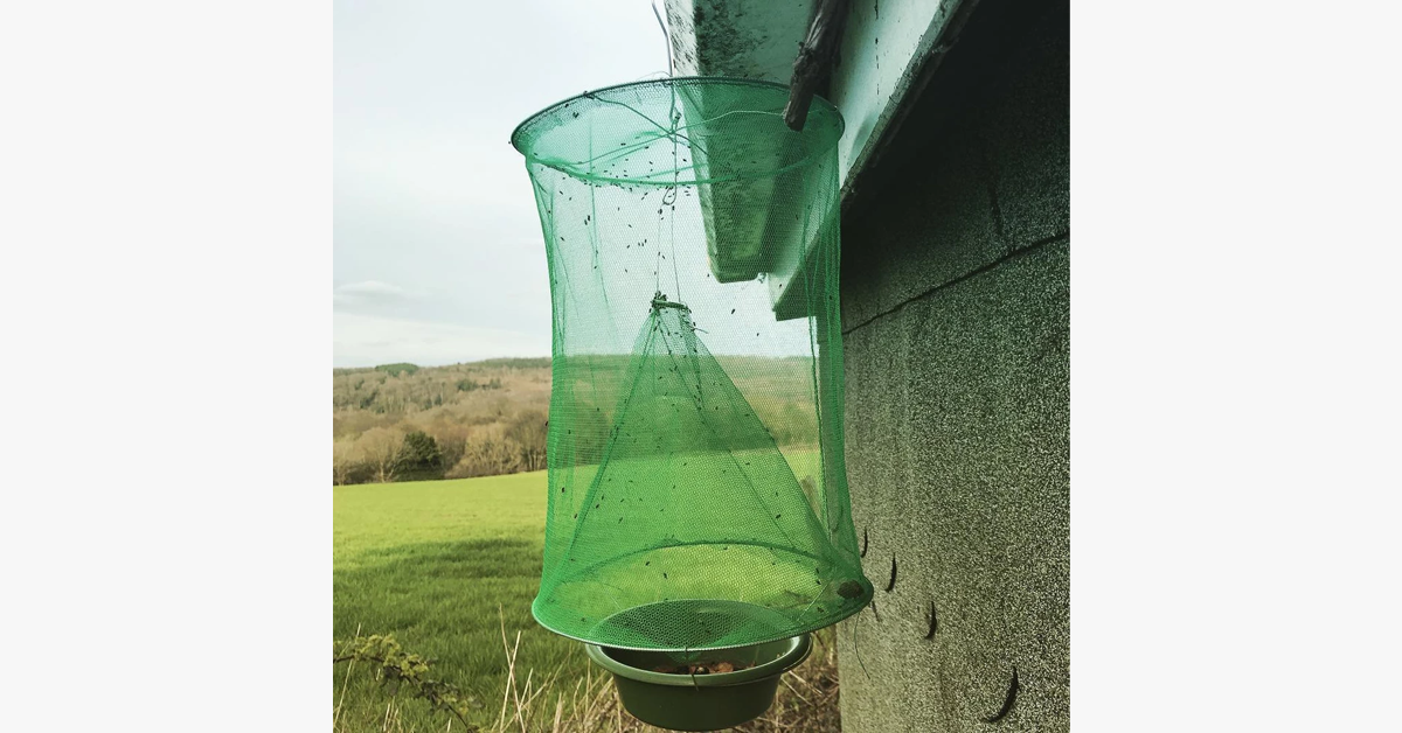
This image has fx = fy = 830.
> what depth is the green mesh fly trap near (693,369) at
Looks like 61.1 centimeters.
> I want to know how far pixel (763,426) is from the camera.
It's 61.7 centimeters away.
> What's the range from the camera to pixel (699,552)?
Pixel (699,552) sits about 61.7 centimeters away.
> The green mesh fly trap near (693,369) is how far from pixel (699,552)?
I get 13.7 centimeters.
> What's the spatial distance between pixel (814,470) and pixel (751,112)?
Roughly 26.7 centimeters.
